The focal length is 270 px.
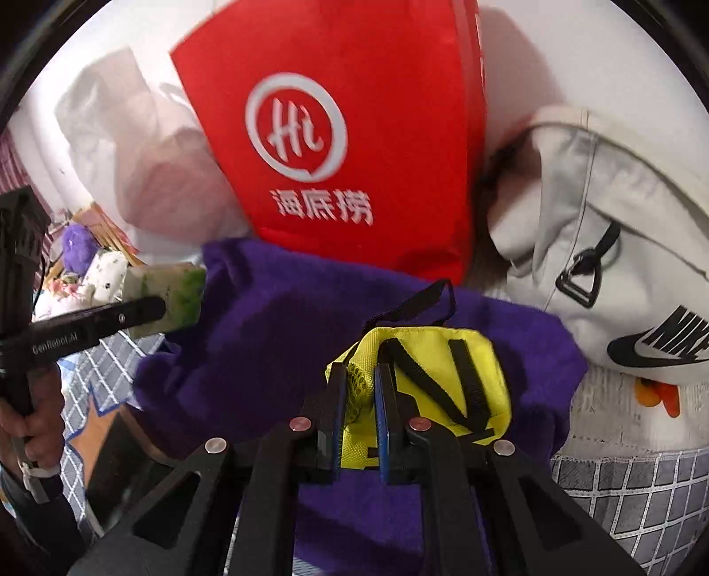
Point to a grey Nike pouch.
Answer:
(612, 248)

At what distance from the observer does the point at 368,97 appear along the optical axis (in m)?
0.122

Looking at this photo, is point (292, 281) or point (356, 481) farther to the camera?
point (292, 281)

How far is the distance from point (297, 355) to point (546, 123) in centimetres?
25.6

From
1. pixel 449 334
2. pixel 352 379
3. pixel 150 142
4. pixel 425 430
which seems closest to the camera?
pixel 425 430

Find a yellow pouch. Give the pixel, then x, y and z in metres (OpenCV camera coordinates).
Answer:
(434, 377), at (0.037, 0.037, 0.127)

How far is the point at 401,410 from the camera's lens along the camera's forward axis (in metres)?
0.081

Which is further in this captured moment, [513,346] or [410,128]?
[513,346]

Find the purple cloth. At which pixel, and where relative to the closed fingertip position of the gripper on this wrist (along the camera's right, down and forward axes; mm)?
(275, 337), offset (-79, -4, 112)

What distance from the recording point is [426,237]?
188 millimetres

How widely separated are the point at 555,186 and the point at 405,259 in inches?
5.02

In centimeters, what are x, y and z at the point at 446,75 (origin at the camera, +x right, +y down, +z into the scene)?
(4.3, -11.3, 9.7)

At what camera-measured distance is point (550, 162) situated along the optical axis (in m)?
0.120

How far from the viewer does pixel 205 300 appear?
258mm

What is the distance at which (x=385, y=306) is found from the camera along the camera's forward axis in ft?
0.731

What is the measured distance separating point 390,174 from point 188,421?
262mm

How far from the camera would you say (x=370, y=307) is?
0.755ft

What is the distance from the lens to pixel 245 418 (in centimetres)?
19.7

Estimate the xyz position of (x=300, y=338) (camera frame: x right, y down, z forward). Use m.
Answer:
(-0.052, 0.032, 0.236)

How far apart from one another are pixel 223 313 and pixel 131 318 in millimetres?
131
